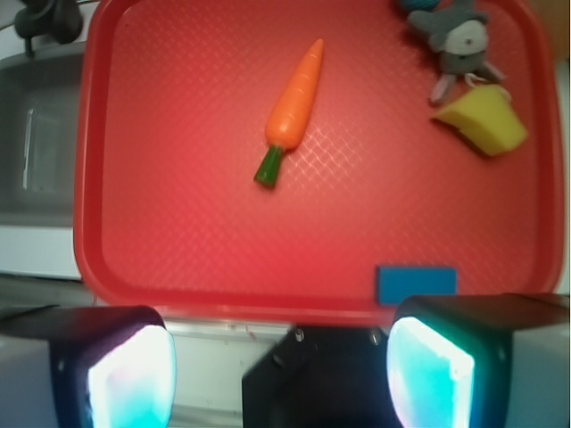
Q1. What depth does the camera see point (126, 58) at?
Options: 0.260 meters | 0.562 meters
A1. 0.260 meters

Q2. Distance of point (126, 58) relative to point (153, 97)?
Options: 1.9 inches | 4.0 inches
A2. 1.9 inches

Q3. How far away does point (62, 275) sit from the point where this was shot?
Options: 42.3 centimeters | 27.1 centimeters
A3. 27.1 centimeters

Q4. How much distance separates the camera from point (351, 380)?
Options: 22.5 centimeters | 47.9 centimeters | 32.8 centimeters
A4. 22.5 centimeters

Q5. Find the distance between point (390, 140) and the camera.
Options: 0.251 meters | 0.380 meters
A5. 0.251 meters

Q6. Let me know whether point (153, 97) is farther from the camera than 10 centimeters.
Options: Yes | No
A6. Yes

